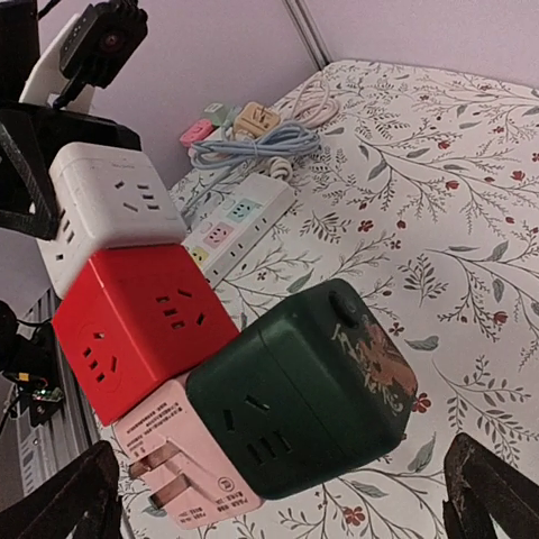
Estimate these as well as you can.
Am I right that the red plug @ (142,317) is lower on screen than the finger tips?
No.
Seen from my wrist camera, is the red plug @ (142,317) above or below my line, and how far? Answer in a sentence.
Offset is 0.4 in up.
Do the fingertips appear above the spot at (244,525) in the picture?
Yes.
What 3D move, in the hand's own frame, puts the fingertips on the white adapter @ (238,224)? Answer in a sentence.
The gripper should go 1.7 in to the left, 2.1 in down and 14.5 in forward.
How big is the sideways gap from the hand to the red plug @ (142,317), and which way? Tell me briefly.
Roughly 2.1 in to the left.
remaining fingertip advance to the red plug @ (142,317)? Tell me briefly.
Around 2.2 in forward.
